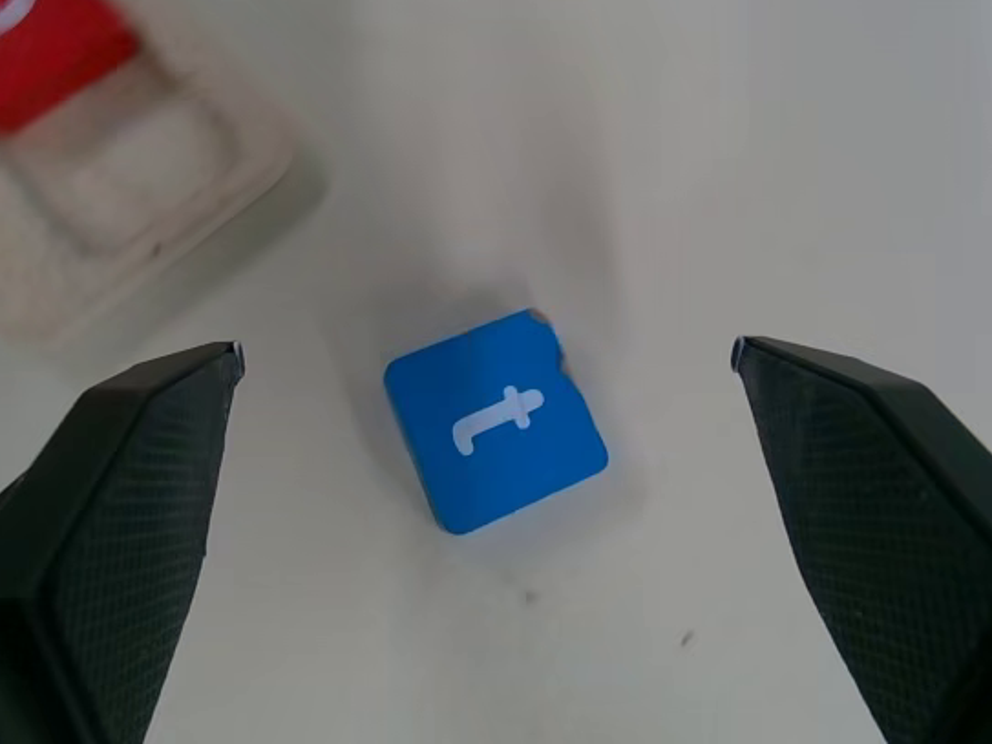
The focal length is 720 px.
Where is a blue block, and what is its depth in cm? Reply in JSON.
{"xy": [501, 434], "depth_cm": 12.9}
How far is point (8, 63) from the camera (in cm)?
13.1
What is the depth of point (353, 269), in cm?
13.9
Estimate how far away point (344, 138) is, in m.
0.146
